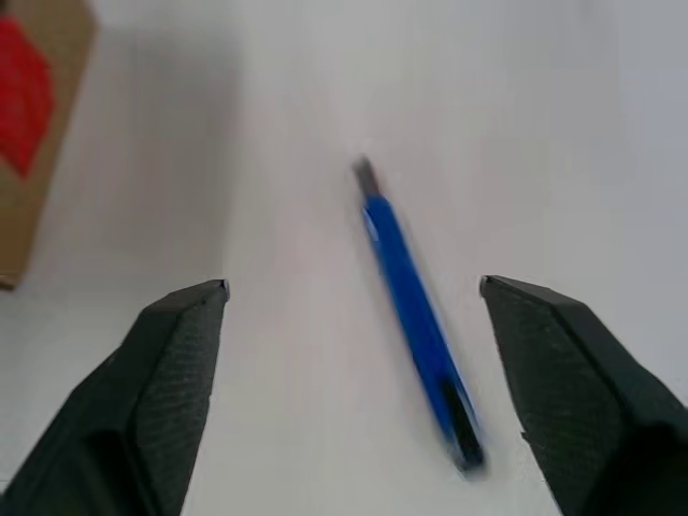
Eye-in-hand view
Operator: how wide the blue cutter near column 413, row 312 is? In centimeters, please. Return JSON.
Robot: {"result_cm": 1.4}
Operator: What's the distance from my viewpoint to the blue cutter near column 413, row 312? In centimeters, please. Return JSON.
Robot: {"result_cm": 16.9}
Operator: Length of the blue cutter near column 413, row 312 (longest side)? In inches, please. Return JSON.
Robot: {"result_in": 5.3}
